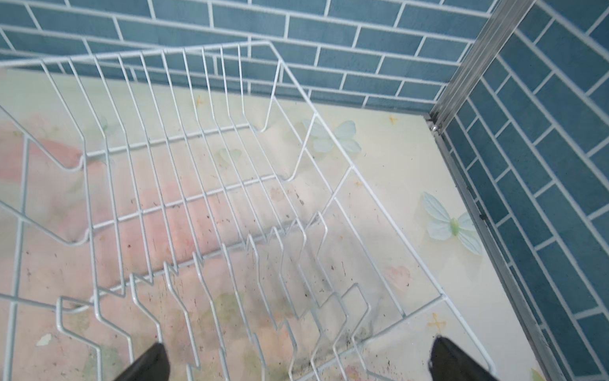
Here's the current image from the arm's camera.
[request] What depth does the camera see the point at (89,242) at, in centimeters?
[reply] Around 30.6 cm.
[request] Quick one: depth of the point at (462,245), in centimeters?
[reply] Around 40.4 cm.
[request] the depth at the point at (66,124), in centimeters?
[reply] Around 40.1 cm.
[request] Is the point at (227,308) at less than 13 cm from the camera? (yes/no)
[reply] No.
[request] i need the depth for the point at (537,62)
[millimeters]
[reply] Around 435 mm.
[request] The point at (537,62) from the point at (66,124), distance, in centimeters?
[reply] Around 73.6 cm.
